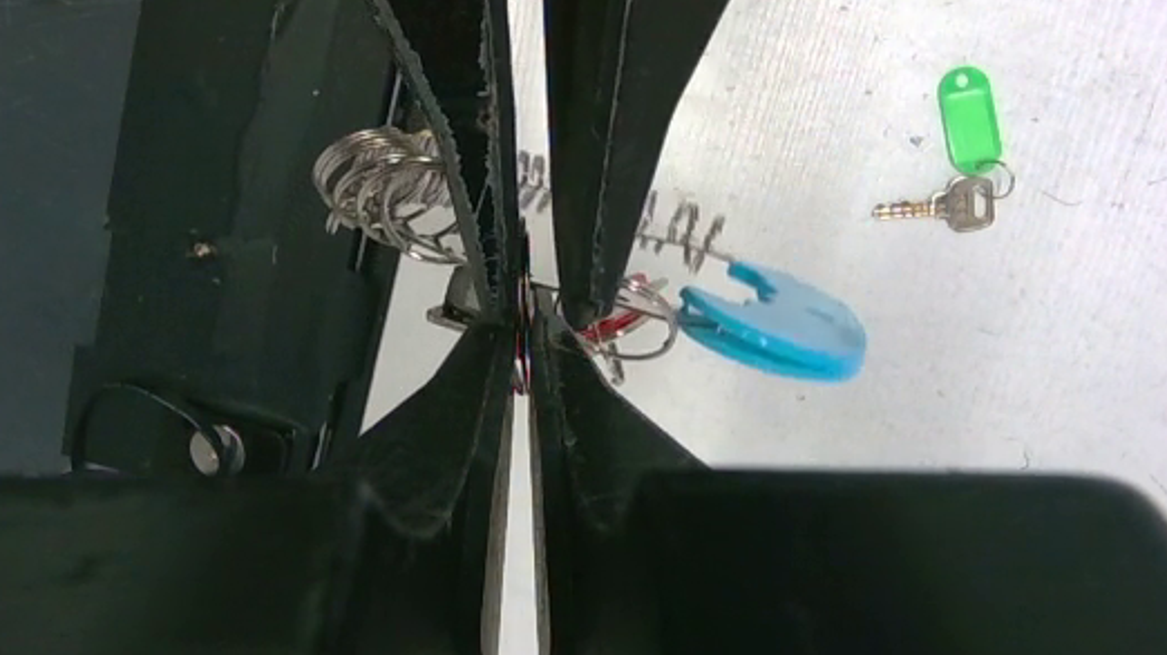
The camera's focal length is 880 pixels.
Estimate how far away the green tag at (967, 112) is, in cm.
39.9
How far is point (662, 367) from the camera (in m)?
0.431
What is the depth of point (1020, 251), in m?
0.401
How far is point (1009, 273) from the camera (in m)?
0.403
